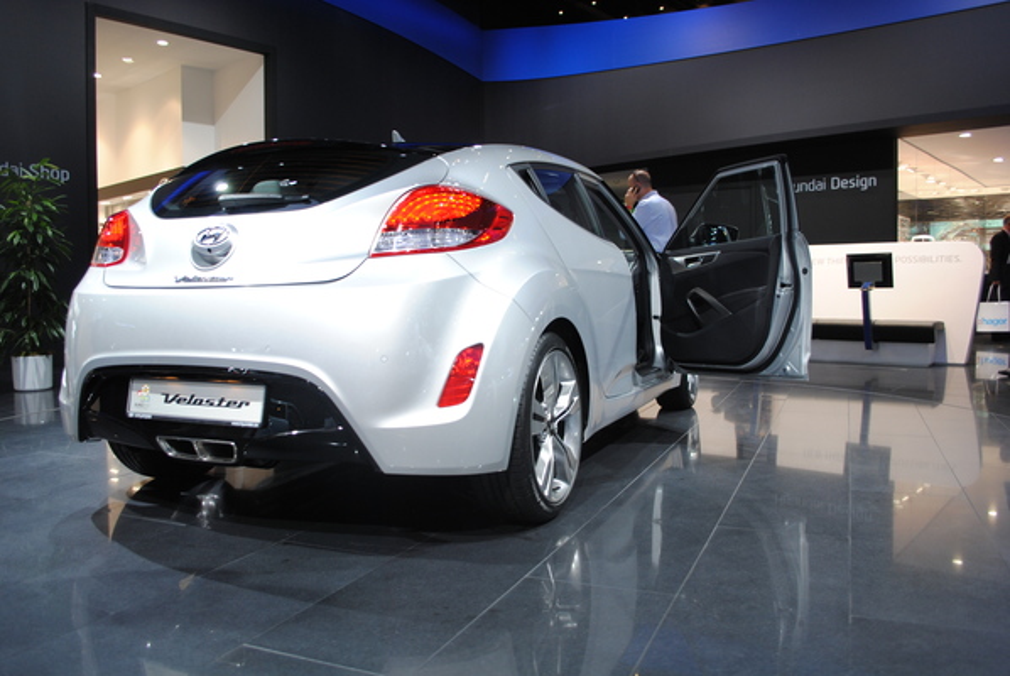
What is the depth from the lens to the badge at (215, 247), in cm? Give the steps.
Opposite edges: (212, 226), (212, 268)
Physical size across the line of sight ~ 12.4 cm
Size in pixels = 268 - 226 = 42 px
Focal length ~ 760 px
Depth = focal length * physical size / size in pixels = 760 * 12.4 / 42 = 224.4 cm
